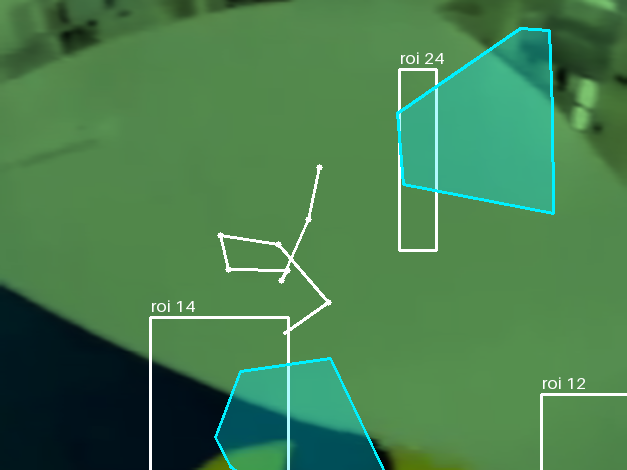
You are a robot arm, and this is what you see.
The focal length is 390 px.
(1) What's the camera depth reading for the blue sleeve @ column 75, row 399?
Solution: around 14.8 centimeters
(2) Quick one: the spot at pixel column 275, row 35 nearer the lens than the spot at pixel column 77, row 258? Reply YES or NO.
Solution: NO
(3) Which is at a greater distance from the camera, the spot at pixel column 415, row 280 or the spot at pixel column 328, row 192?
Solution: the spot at pixel column 328, row 192
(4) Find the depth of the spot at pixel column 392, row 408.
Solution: around 13.8 centimeters
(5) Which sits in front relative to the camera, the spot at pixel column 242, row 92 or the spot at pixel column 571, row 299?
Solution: the spot at pixel column 571, row 299
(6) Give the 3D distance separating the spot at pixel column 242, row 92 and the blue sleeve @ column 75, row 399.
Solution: around 32.0 centimeters
